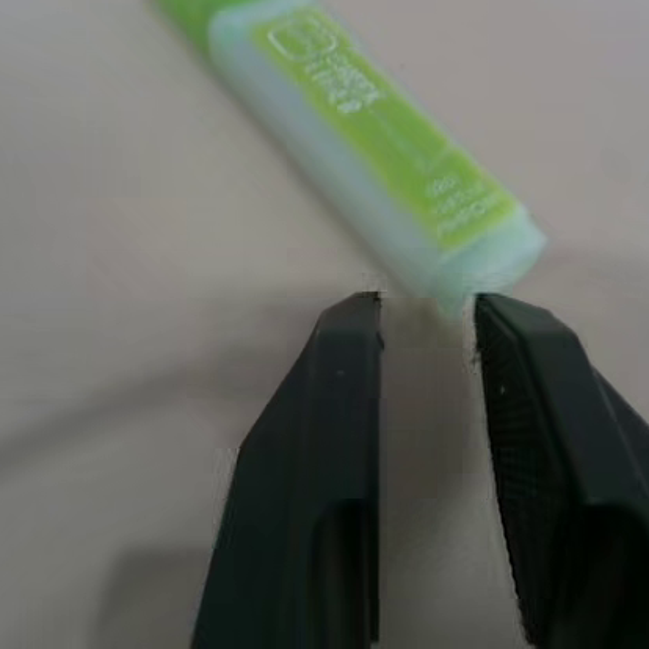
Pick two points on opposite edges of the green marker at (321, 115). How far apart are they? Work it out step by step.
Real span ~ 2.4 cm
Edge pixels: (287, 150), (372, 65)
Span in the image = sqrt((372 - 287)**2 + (150 - 65)**2) = 120 px
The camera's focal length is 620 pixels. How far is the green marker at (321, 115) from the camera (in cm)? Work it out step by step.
Depth = focal length * real span / span in the image = 620 * 2.4 / 120 = 12.4 cm
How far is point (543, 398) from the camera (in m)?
0.068
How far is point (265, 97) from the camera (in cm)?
12.1
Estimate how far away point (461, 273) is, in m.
0.103
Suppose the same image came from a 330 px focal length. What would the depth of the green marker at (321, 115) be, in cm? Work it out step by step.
Depth = focal length * real span / span in the image = 330 * 2.4 / 120 = 6.6 cm
